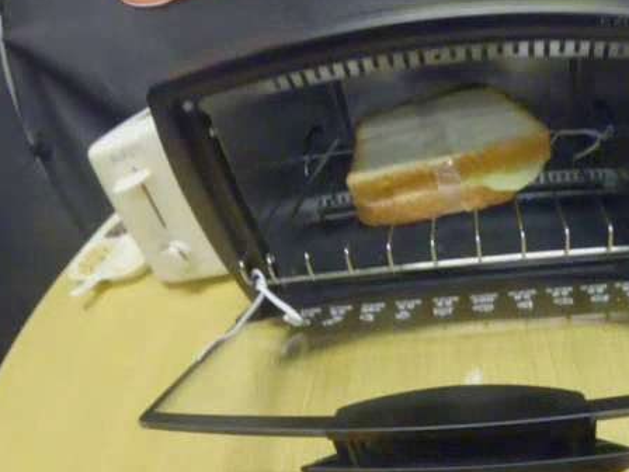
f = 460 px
sensor-to-white toaster at (146, 202) distance (inches): 13.6
the spot at pixel (219, 34) z distance from camera (inches): 25.4
foreground pick, the spot at pixel (253, 179) vs the spot at pixel (226, 56): spot at pixel (226, 56)
Distance (the white toaster at (146, 202), the spot at pixel (129, 294)) (inches): 5.9
distance camera to the spot at pixel (426, 25) (inches): 6.9
the spot at pixel (396, 328) distance from viewpoint (inches): 11.2
depth reading for the spot at pixel (129, 294) (inches): 17.7
